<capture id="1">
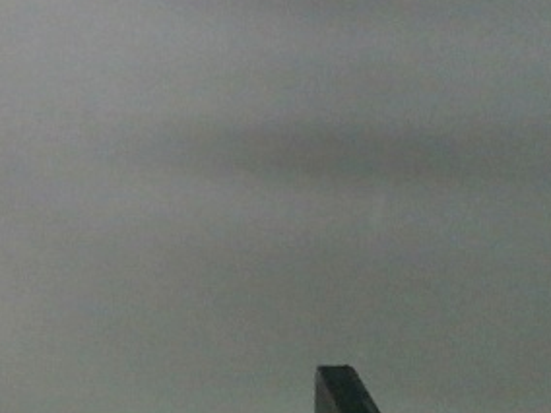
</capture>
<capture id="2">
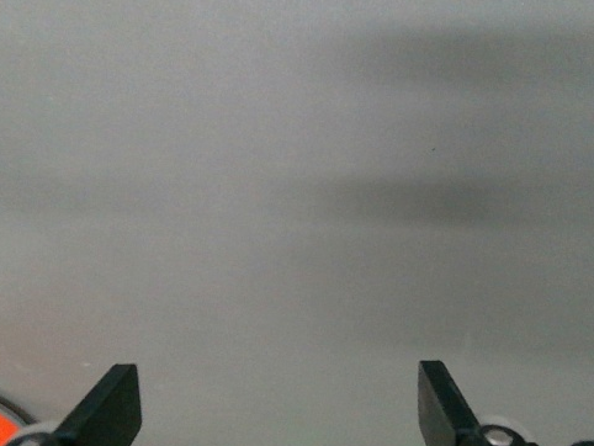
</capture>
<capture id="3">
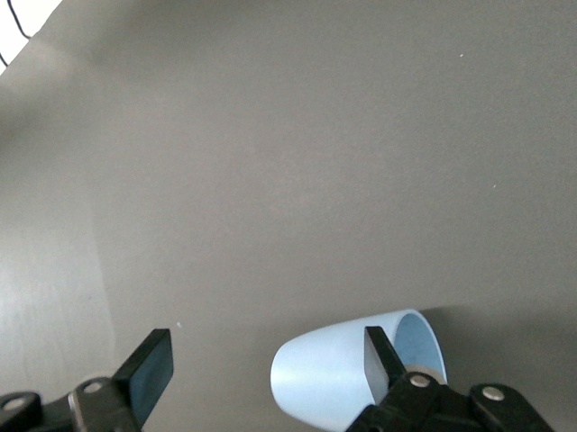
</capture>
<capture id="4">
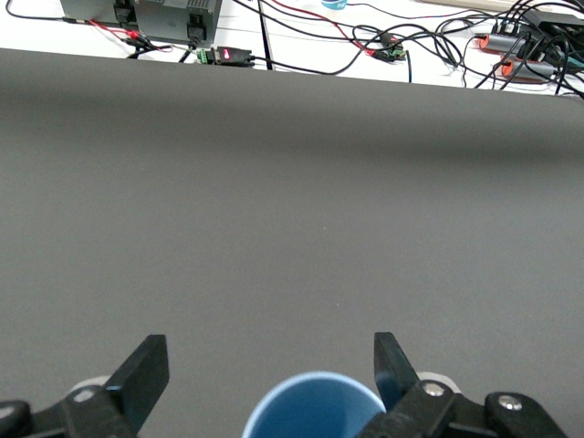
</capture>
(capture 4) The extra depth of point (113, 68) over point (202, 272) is 17 cm.
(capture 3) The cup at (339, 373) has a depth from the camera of 18 cm.
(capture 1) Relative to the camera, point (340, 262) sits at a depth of 53 cm.
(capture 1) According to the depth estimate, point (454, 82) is 47 cm from the camera.
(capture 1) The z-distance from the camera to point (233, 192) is 50 cm.
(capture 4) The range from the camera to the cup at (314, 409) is 18 cm.
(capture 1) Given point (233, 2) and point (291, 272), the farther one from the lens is point (291, 272).
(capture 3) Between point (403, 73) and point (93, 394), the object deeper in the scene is point (403, 73).
